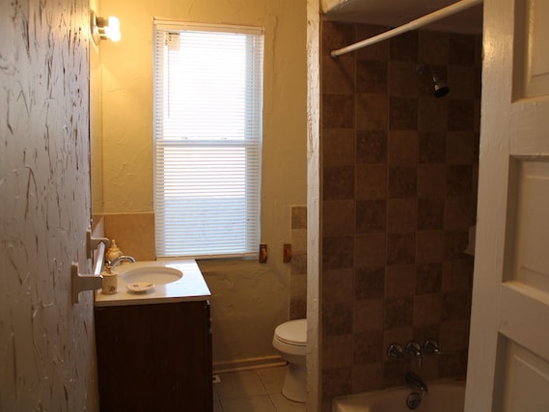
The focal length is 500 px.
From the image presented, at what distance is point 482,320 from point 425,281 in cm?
117

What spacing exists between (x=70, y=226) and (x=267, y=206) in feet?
7.33

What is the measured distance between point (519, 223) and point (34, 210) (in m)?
0.85

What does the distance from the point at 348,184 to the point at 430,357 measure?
0.89 metres

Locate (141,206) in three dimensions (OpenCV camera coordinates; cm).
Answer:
(-83, 1, 315)

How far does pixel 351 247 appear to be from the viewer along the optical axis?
211cm

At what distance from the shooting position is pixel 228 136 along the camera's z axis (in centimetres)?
330

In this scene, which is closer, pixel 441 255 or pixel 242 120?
pixel 441 255

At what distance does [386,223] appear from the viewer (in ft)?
7.03

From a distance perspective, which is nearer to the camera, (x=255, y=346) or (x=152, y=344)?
(x=152, y=344)

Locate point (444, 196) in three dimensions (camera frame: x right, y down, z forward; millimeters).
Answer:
(748, -42, 2200)

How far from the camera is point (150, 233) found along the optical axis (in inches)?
125

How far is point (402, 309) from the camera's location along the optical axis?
220 centimetres

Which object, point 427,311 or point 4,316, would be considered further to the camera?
point 427,311

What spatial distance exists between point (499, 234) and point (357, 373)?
1.33m

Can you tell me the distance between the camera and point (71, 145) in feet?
4.10

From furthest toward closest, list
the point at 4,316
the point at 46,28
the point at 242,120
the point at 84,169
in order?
the point at 242,120 > the point at 84,169 > the point at 46,28 > the point at 4,316

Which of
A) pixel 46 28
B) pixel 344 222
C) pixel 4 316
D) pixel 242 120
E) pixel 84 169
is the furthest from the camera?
pixel 242 120

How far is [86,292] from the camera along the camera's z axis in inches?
66.4

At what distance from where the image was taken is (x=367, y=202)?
2110 millimetres

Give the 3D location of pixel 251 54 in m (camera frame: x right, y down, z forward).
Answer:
(-0.15, -0.98, 3.26)

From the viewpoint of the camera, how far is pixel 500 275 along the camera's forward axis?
1007mm

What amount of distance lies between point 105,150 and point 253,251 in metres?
1.13
